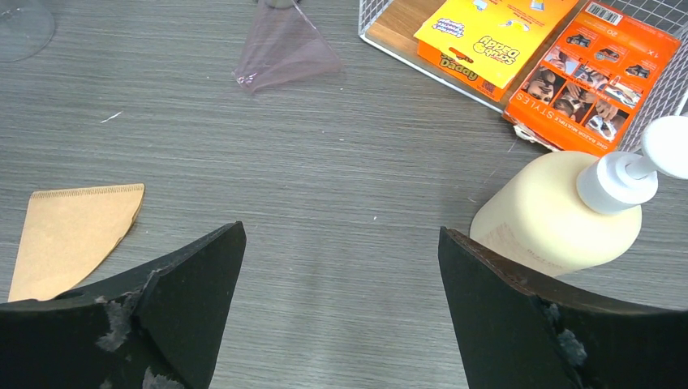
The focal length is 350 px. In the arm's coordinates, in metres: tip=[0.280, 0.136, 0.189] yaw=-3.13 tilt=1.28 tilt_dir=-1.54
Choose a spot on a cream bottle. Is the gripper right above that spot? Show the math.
Cream bottle: at (560, 220)
Going straight down, the gripper lands at: (354, 291)
Error right in the picture ≈ 0.128 m
Error up in the picture ≈ 0.027 m
Picture right, in the arm's axes = (cos(yaw), sin(yaw)) = (cos(-3.13), sin(-3.13)) = (-1.000, -0.012)
Picture up, in the arm's axes = (-sin(yaw), cos(yaw)) = (0.012, -1.000)
Move = error right × picture right + error up × picture up = 0.128 × (-1.000, -0.012) + 0.027 × (0.012, -1.000) = (-0.128, -0.029) m
Target = tip + move = (0.280, 0.136) + (-0.128, -0.029) = (0.152, 0.107) m
Distance to move = √((-0.128)² + (-0.029)²) = 0.131 m
Lined up (within 0.02 m)? 0.131 ≥ 0.02, so no
